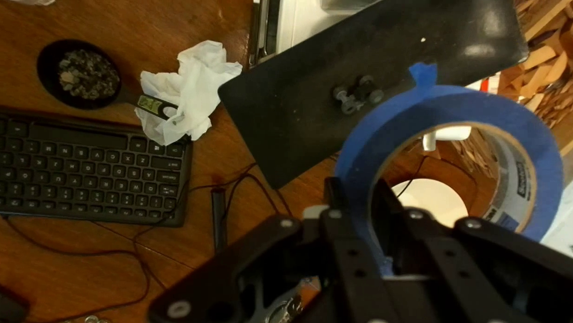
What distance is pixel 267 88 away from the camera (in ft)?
0.93

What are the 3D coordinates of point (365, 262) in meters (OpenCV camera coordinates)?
(0.022, 0.028, 0.092)

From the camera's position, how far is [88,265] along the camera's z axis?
510 mm

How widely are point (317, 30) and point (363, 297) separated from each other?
26.9cm

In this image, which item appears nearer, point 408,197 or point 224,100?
point 224,100

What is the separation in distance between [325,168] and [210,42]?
25.7cm

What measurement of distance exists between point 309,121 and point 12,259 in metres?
0.48

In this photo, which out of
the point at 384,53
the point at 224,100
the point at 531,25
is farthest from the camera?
the point at 531,25

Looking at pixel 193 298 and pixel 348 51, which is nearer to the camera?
pixel 193 298

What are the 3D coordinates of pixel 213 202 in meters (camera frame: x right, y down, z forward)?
(-0.101, 0.057, 0.476)

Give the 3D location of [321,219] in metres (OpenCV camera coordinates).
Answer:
(0.013, 0.021, 0.124)

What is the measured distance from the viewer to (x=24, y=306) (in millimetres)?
500

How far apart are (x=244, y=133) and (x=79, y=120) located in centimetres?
30.3

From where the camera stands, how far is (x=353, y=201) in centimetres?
15.5

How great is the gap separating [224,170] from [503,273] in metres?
0.45

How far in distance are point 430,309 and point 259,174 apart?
1.498 ft

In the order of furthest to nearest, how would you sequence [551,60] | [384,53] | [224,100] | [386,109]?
[551,60] > [384,53] > [224,100] > [386,109]

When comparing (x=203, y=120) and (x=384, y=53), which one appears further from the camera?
(x=203, y=120)

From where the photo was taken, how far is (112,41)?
17.80 inches

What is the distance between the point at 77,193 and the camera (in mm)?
463

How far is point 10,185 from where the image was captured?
1.461 ft

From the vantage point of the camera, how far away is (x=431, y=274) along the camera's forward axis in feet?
0.31

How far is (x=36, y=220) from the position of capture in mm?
481
